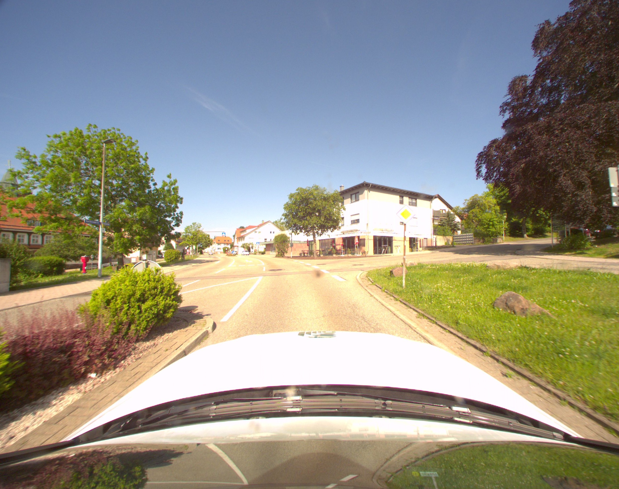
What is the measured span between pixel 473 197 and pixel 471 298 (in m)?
38.4

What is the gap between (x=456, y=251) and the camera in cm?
2495

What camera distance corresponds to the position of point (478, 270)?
861 cm

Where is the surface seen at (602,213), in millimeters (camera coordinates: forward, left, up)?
(12144, -15151, 1524)

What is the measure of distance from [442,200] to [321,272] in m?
57.6

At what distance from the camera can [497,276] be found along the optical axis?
7.00 metres

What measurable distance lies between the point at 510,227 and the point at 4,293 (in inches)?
1998

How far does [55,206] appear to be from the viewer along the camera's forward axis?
15783 mm

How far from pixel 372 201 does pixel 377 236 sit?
178 inches

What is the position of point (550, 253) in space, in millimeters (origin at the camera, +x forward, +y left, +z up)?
(15644, -15951, -711)

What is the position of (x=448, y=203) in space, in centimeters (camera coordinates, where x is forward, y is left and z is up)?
(5901, -3433, 1008)

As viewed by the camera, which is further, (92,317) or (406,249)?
(406,249)

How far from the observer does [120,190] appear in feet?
62.0

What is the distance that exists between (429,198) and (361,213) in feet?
42.9

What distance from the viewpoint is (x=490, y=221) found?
3209 cm

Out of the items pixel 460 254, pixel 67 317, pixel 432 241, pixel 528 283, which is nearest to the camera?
pixel 67 317

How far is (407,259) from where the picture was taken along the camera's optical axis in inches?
776

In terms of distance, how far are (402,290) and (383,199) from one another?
25972 millimetres

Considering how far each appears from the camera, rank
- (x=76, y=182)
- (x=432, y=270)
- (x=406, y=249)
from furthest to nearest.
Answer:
(x=406, y=249)
(x=76, y=182)
(x=432, y=270)

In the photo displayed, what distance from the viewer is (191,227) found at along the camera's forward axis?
44.0 metres

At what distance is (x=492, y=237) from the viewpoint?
32170mm

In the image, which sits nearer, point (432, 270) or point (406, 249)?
point (432, 270)

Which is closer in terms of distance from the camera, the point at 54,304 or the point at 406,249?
the point at 54,304
